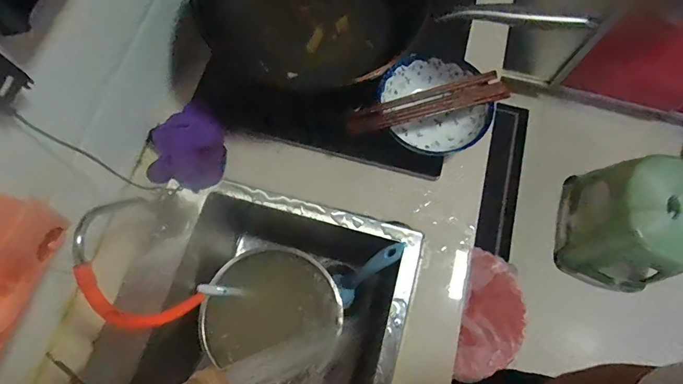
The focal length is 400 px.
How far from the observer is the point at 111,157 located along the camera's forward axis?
1.983ft

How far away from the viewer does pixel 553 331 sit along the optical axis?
6.101ft

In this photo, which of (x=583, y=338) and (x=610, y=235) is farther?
(x=583, y=338)

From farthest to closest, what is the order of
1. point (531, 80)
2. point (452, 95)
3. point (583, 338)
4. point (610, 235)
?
point (583, 338), point (531, 80), point (610, 235), point (452, 95)

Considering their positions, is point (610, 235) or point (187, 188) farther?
point (610, 235)

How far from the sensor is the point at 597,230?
1.248m

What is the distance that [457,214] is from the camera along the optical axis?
2.043 feet

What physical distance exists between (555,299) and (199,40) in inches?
72.30

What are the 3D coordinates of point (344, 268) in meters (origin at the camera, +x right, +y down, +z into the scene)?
(0.005, 0.146, 0.768)

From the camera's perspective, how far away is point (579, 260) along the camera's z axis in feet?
4.041

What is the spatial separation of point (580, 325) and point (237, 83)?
190.5 centimetres

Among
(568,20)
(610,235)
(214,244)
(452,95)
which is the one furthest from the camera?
(610,235)

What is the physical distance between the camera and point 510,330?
0.629m

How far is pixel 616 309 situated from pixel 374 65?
5.891ft

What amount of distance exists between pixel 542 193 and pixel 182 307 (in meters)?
1.548

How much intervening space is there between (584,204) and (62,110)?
52.47 inches

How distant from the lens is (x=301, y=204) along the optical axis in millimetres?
621

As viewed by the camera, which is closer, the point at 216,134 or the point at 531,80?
the point at 216,134

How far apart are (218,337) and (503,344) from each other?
0.450 metres

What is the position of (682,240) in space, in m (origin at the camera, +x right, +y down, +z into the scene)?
(0.915, 0.130, 1.081)

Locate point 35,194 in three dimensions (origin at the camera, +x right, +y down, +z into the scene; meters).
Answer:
(-0.352, 0.003, 0.464)

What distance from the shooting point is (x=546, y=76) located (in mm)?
1419

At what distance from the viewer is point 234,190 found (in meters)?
0.630
